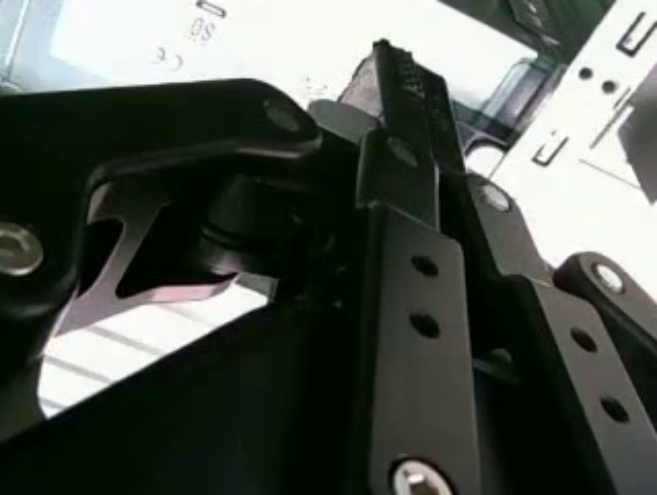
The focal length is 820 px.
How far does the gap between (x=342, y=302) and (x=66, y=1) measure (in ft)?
0.49

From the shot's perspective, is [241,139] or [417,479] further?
[241,139]

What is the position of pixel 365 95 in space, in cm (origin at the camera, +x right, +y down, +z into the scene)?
(0.7, -2.8, 15.0)

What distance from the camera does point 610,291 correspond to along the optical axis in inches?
4.67

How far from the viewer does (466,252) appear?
4.63 inches

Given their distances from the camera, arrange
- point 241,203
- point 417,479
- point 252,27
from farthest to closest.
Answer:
point 252,27
point 241,203
point 417,479

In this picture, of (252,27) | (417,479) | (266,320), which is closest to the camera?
(417,479)

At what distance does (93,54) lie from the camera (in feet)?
0.71

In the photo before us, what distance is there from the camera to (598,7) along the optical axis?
0.24 metres

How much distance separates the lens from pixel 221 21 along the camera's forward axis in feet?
0.69

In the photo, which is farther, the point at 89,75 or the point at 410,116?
the point at 89,75

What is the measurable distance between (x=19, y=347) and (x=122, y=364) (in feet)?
1.46

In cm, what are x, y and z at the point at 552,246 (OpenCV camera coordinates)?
(12.3, -0.1, 44.8)

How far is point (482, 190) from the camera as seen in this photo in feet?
0.42

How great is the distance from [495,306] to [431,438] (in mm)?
38

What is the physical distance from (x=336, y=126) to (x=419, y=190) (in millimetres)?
22

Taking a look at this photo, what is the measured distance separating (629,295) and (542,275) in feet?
0.05

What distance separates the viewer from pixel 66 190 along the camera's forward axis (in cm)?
8.7

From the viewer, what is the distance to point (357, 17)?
0.21 meters

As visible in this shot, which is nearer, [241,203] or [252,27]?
[241,203]

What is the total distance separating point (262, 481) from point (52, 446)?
0.059ft

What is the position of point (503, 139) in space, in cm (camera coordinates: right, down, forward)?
(4.7, -2.9, 21.9)

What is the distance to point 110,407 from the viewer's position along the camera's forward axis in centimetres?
7.3
